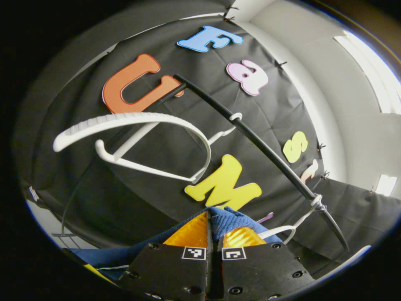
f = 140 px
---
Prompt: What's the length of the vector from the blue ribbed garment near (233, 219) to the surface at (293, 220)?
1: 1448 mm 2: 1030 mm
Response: 2

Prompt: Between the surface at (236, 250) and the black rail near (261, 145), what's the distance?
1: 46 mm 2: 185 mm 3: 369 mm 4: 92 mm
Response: 2

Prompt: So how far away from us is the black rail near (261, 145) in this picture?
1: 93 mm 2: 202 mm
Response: 2

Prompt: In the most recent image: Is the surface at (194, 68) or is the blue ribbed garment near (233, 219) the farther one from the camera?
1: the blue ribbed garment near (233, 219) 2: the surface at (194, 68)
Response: 2

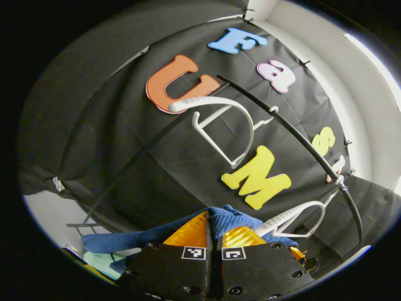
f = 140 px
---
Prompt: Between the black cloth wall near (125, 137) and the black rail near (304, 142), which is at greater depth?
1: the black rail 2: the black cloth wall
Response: 2

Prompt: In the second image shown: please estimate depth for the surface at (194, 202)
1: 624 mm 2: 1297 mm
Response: 1

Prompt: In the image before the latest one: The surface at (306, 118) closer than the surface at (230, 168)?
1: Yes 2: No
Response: 2

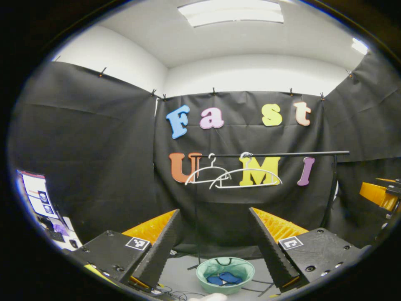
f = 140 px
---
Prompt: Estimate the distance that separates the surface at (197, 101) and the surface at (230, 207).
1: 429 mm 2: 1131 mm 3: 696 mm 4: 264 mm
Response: 2

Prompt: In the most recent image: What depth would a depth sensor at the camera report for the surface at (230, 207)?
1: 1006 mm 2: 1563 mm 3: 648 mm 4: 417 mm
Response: 1

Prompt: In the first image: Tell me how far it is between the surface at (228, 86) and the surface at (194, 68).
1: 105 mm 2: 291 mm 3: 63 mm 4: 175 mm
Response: 4

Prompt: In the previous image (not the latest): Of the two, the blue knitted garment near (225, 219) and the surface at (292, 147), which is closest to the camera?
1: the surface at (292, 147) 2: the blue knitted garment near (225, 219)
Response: 2

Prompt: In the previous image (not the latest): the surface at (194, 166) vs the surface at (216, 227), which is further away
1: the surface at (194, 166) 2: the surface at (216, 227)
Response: 1

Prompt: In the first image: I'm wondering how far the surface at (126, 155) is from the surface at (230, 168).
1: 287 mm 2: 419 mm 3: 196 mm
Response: 2

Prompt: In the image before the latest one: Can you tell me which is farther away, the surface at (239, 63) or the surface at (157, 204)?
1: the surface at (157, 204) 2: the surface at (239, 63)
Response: 1

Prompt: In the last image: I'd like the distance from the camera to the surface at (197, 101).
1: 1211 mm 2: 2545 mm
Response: 1

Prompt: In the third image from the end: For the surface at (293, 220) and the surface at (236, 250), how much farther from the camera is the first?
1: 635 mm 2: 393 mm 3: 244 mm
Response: 1

